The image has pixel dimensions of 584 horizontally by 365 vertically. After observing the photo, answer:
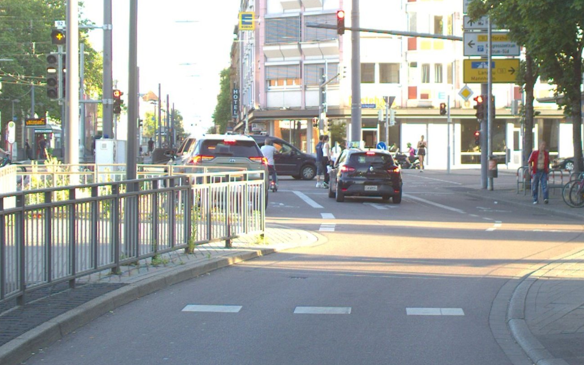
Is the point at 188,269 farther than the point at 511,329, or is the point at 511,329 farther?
the point at 188,269

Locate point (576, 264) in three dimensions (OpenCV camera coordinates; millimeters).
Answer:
(3592, 1028, 19580)

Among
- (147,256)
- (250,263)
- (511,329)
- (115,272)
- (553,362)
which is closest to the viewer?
(553,362)

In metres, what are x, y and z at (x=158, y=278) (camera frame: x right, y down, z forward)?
(-1.38, 0.98, 15.99)

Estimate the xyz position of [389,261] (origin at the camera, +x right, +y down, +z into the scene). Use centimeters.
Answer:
(124, 100, 1979)

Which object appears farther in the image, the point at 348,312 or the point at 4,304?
the point at 348,312

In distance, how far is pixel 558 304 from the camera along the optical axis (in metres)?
14.8

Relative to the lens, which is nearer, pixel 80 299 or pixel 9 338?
pixel 9 338

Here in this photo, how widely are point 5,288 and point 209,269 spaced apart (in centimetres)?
532

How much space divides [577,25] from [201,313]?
25.1 meters

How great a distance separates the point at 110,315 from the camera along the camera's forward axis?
13.2 meters

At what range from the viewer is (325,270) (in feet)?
59.6

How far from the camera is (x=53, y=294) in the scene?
13803 millimetres

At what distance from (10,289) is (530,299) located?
548 centimetres

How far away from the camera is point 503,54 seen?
52.7 m

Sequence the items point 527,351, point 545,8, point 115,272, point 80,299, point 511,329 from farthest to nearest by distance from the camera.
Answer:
point 545,8, point 115,272, point 80,299, point 511,329, point 527,351

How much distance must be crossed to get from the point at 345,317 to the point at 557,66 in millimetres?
28652

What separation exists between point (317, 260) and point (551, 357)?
8.51 m

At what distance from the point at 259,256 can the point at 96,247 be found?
14.6 ft

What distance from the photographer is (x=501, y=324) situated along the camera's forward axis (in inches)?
529

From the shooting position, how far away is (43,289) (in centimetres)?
1319

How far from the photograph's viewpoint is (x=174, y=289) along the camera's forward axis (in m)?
15.7

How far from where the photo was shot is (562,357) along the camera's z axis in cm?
1121
